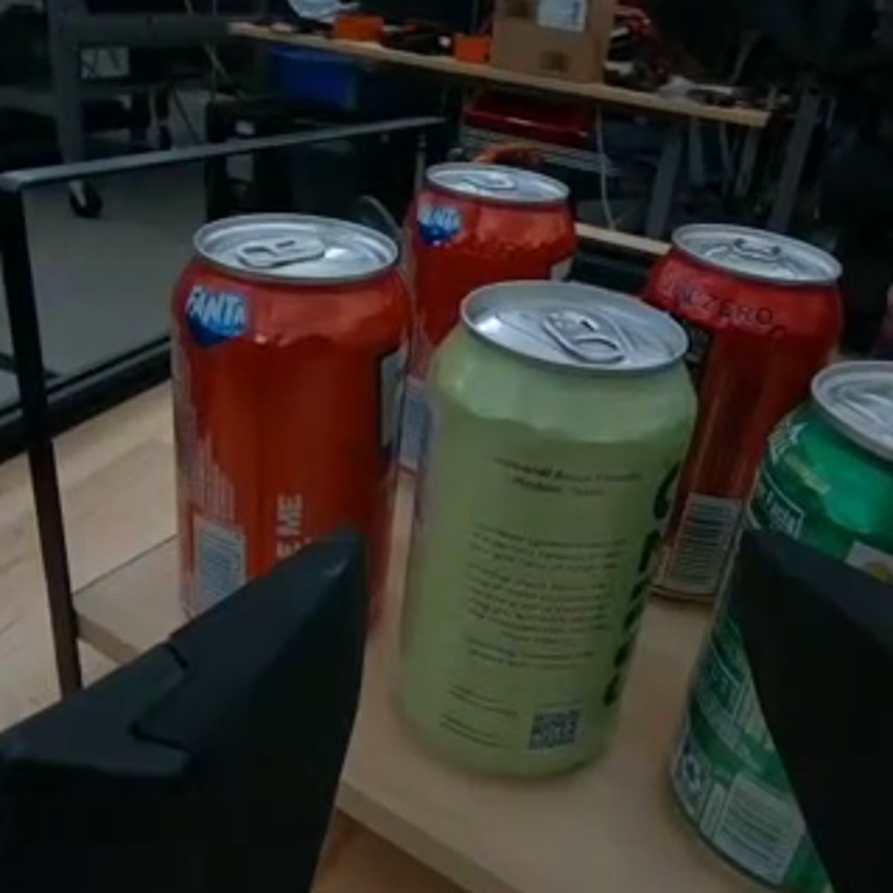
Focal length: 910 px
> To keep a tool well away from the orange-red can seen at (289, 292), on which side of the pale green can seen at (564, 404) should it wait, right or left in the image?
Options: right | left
right
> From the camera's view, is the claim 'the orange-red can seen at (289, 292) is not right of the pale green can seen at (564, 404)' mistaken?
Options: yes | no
no
